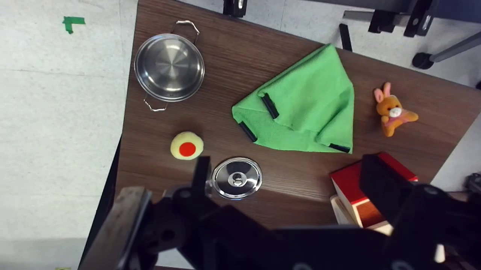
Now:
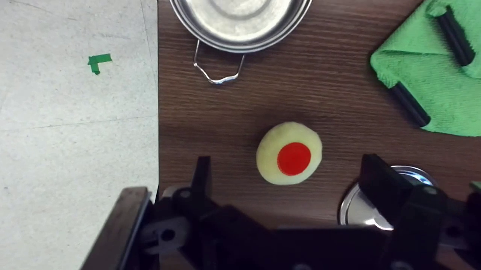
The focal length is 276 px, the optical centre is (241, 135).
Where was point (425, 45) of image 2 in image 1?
[256, 107]
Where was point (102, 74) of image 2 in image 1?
[75, 34]
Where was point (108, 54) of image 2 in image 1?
[82, 18]
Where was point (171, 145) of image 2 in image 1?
[128, 131]
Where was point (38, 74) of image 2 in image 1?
[13, 22]
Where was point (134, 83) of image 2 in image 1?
[103, 47]
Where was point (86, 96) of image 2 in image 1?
[58, 50]
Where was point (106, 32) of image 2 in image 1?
out of view
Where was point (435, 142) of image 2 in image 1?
[261, 149]
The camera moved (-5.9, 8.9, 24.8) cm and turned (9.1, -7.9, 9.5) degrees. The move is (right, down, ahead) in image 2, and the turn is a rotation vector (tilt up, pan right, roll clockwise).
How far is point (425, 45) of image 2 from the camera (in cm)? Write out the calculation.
Same point in image 1: (256, 107)
Lens distortion: small
Without the rotation = (256, 107) rotated by (-9.1, 7.9, -9.5) degrees = (293, 145)
Parallax in x = 293 - 425 = -132 px
Pixels from centre = 293 - 241 = 52 px
Depth = (focal length * move right - pixels from centre * move ahead) / parallax = (276 * (-5.9) - 52 * 24.8) / (-132) = (-1628.4 - 1289.6) / (-132) = -2918 / (-132) = 22.1 cm
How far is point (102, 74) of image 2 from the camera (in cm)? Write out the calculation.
Same point in image 1: (75, 34)
Lens distortion: small
Without the rotation = (75, 34) rotated by (-9.1, 7.9, -9.5) degrees = (119, 109)
Parallax in y = 109 - 74 = 35 px
Pixels from centre = 109 - 135 = -26 px
Depth = (focal length * move down - pixels from centre * move ahead) / parallax = (276 * 8.9 - (-26) * 24.8) / 35 = (2456.4 - (-644.8)) / 35 = 3101.2 / 35 = 88.6 cm
